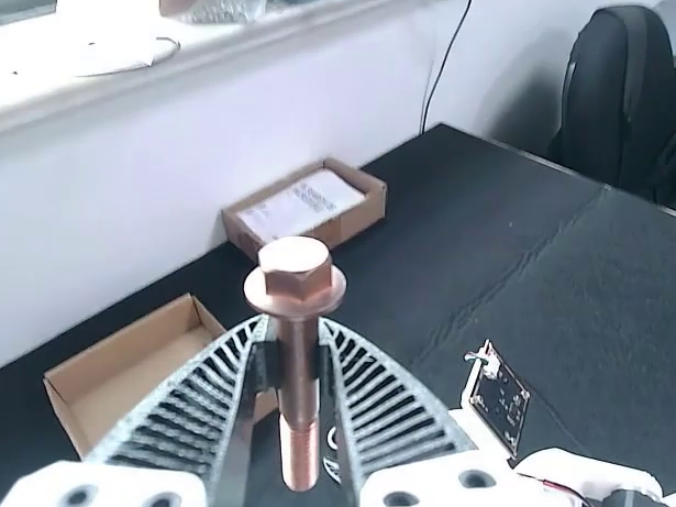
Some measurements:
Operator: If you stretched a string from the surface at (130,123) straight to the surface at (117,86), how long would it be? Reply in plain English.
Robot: That's roughly 4.2 centimeters.
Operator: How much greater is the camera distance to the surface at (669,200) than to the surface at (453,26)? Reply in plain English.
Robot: Looks like 38.5 centimeters.
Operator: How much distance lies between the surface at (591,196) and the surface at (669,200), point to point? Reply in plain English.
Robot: Approximately 63.2 centimeters.
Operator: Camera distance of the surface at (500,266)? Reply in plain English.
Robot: Roughly 61.9 centimeters from the viewpoint.
